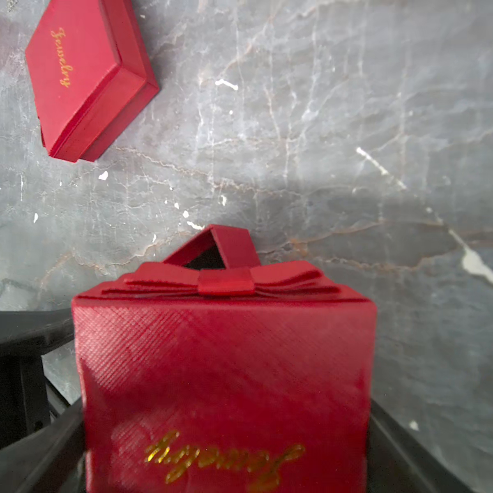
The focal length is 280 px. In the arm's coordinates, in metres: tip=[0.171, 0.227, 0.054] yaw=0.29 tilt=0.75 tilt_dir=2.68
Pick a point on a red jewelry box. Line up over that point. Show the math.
Red jewelry box: at (88, 64)
Where the gripper would land: (224, 402)
Gap right in the picture ≈ -0.098 m
Gap up in the picture ≈ 0.147 m
Picture right, in the arm's axes = (cos(yaw), sin(yaw)) = (cos(0.29), sin(0.29)) = (0.958, 0.286)
Picture up, in the arm's axes = (-sin(yaw), cos(yaw)) = (-0.286, 0.958)
Move = gap right × picture right + gap up × picture up = -0.098 × (0.958, 0.286) + 0.147 × (-0.286, 0.958) = (-0.136, 0.113) m
Goal = tip + move = (0.171, 0.227) + (-0.136, 0.113) = (0.035, 0.340) m
Length of the move = √((-0.136)² + 0.113²) = 0.177 m
Lined up to begin with (within 0.02 m)? 0.177 ≥ 0.02, so no
